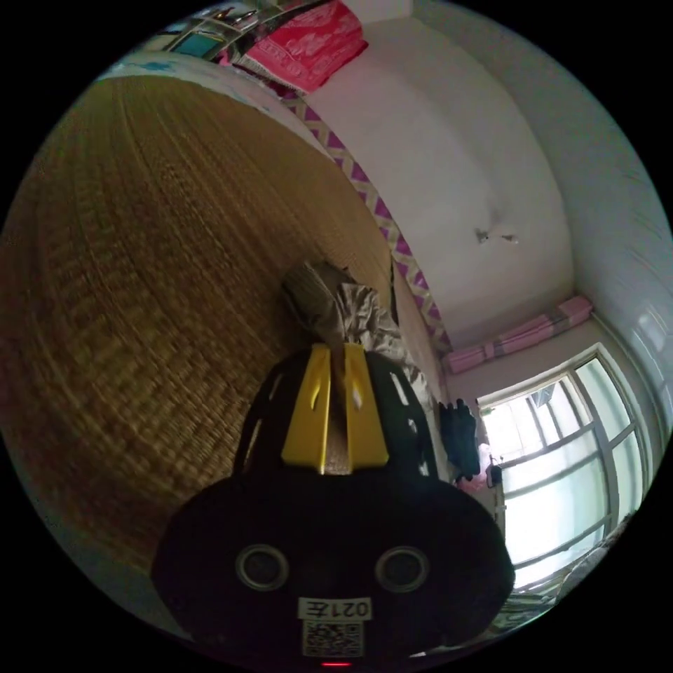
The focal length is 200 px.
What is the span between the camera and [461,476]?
96.8cm

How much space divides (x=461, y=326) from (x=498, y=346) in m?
0.601

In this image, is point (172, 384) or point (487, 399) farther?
point (487, 399)

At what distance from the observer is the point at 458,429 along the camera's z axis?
104.0cm

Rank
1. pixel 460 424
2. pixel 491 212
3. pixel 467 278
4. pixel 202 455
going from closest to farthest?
pixel 202 455
pixel 460 424
pixel 491 212
pixel 467 278

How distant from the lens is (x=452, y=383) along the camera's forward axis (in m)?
2.427

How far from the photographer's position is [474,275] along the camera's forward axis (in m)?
2.046

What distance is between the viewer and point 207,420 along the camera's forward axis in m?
0.171

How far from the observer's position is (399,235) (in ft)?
6.406

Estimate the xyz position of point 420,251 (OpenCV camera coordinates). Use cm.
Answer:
(91.1, -103.5, 202.5)

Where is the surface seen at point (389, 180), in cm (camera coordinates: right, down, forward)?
(49.2, -164.8, 159.4)

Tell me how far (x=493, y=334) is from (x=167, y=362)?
3.352m

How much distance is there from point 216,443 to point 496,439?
2.758 meters

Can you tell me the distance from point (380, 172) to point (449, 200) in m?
0.783

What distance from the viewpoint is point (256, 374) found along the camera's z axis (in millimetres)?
243

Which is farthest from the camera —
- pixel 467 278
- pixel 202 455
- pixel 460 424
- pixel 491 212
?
pixel 467 278

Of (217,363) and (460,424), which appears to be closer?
(217,363)

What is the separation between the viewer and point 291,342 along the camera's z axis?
31.5 cm

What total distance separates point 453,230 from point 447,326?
129.2 cm

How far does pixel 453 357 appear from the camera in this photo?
247.9 centimetres

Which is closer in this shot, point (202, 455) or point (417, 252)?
point (202, 455)

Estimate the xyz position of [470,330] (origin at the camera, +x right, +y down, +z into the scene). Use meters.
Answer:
(1.863, -0.165, 2.500)

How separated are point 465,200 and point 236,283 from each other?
2.415 m
